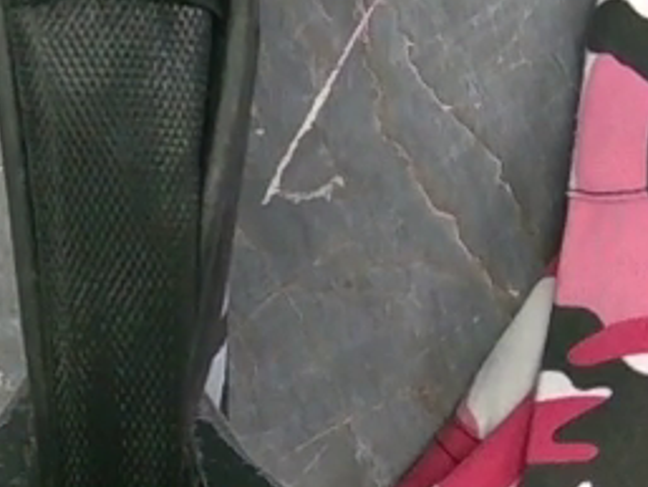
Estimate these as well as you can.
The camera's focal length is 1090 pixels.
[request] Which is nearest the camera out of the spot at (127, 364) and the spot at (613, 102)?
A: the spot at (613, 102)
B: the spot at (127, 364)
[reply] B
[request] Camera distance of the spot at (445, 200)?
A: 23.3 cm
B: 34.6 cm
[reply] B
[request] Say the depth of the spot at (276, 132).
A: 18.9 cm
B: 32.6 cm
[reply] B
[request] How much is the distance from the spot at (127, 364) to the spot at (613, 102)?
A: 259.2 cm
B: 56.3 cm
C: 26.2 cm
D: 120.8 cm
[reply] C
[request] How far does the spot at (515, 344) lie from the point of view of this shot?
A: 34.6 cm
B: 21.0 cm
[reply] A
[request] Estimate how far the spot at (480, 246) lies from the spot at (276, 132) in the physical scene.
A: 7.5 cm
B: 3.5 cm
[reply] A
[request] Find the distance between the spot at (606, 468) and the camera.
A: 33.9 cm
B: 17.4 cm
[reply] A
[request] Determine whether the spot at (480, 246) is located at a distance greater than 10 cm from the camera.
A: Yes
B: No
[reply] A
